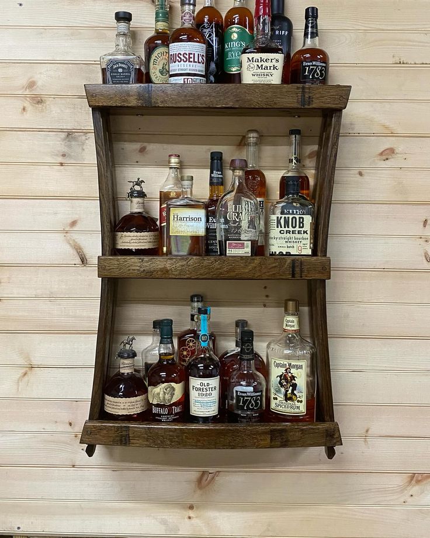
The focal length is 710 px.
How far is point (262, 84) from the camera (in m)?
1.852
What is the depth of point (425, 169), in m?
2.079
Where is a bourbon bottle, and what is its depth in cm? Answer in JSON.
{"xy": [310, 55], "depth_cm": 191.4}
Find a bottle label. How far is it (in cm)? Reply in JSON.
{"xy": [288, 386], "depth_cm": 192.6}
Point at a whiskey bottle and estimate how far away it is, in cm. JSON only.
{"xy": [256, 182], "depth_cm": 200.0}
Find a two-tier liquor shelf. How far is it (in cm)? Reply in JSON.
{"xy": [215, 265], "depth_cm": 186.7}
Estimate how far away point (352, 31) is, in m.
2.054
